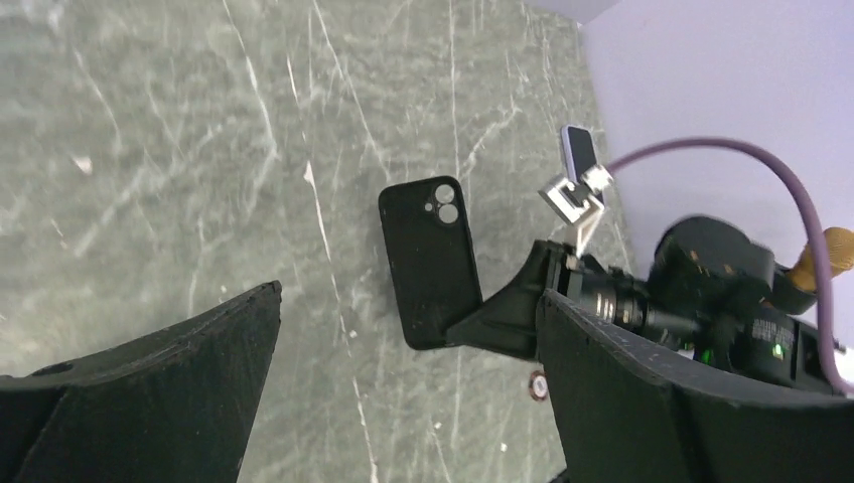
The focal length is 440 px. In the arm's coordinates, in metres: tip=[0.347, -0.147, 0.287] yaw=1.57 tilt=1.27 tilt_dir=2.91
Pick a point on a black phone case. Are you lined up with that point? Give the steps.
Black phone case: at (428, 244)
Where the gripper would land, going straight down: (226, 345)
Error right in the image: about 0.137 m
Error up in the image: about 0.091 m
Image right, in the arm's axes = (cos(yaw), sin(yaw)) = (cos(1.57), sin(1.57)) = (0.001, 1.000)
Image up, in the arm's axes = (-sin(yaw), cos(yaw)) = (-1.000, 0.001)
Move = error right * image right + error up * image up = 0.137 * (0.001, 1.000) + 0.091 * (-1.000, 0.001) = (-0.091, 0.137) m
Goal = tip + move = (0.347, -0.147) + (-0.091, 0.137) = (0.256, -0.010) m
Distance to move = sqrt((-0.091)^2 + 0.137^2) = 0.164 m
Lined up (within 0.02 m)? 0.164 >= 0.02, so no
